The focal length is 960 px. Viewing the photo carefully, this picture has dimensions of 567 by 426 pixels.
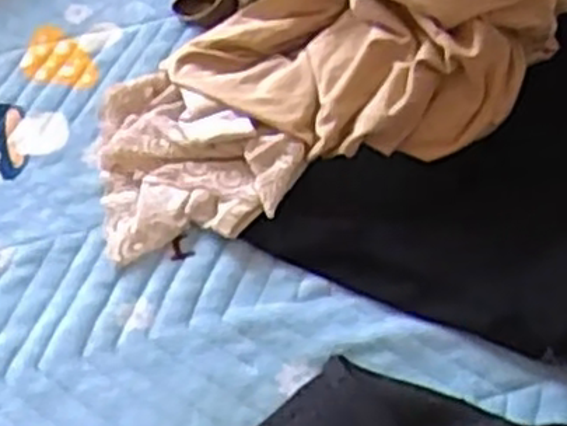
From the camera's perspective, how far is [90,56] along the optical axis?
0.72 meters

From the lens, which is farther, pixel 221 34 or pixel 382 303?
pixel 221 34

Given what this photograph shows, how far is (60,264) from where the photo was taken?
0.60 meters

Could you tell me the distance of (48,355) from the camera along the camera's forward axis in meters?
0.56

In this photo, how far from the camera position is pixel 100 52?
0.72 m

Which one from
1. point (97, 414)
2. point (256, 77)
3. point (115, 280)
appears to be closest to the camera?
point (97, 414)

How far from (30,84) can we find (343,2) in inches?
9.41

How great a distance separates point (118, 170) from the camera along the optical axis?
63.8 centimetres

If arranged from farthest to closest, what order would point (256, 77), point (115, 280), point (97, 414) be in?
1. point (256, 77)
2. point (115, 280)
3. point (97, 414)

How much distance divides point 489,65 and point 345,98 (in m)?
0.09

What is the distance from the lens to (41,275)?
1.945ft

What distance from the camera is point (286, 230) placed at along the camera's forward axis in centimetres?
60.3

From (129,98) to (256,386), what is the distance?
239mm

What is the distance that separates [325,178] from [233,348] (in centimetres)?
13.0

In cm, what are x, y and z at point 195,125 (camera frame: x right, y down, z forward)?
(-5.8, -5.8, 63.1)

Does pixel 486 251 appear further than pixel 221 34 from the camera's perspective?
No

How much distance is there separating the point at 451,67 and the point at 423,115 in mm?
35

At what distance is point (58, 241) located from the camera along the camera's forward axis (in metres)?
0.61

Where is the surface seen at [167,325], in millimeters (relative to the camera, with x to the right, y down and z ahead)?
(-69, 66, 565)

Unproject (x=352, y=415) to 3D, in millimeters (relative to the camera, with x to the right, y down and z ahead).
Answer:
(34, 101, 482)

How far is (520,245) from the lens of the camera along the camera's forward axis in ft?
1.88

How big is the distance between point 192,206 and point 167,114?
7.6cm
